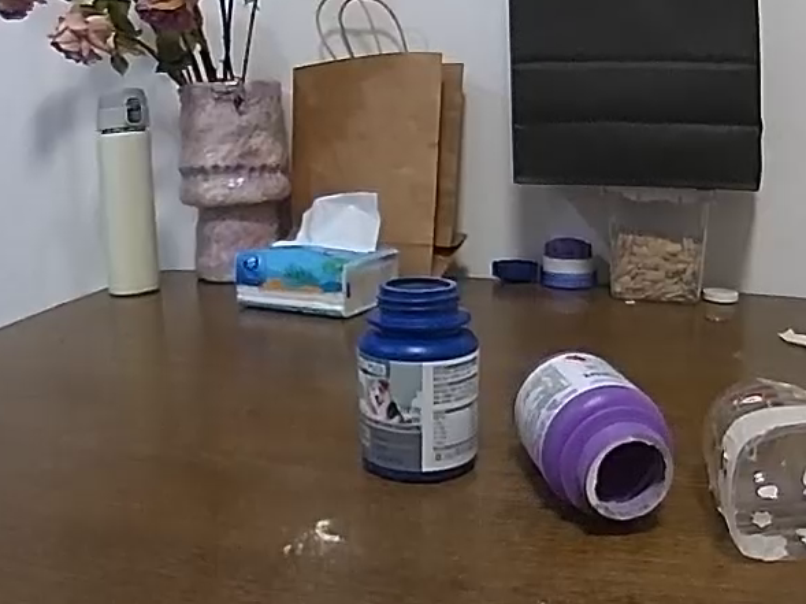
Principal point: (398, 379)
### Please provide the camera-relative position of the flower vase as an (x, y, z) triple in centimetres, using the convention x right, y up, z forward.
-17.6, 29.8, 90.2

